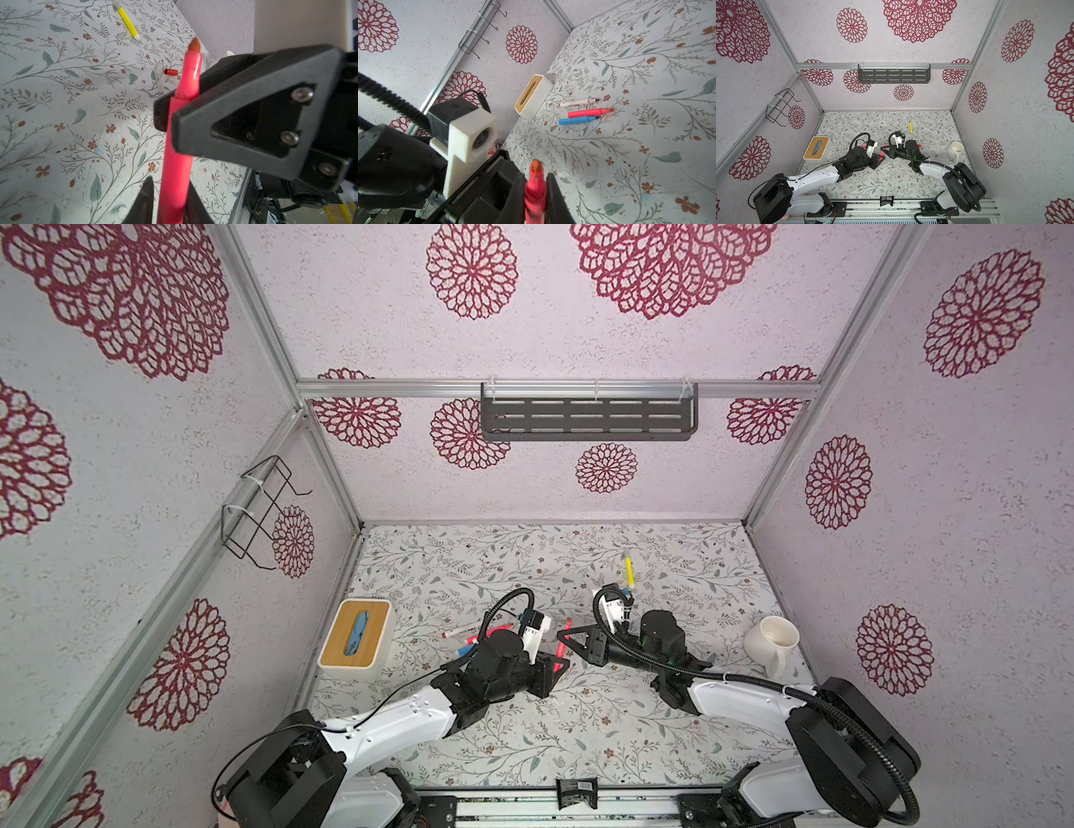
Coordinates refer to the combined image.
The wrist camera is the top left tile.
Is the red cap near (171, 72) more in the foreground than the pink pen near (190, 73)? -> No
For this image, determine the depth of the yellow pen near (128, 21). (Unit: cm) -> About 35.0 centimetres
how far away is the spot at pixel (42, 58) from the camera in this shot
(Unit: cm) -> About 20.9 centimetres
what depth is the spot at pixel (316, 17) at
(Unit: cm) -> About 7.1 centimetres
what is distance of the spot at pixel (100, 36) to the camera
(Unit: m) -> About 0.292 metres
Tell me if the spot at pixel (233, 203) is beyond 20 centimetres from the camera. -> Yes
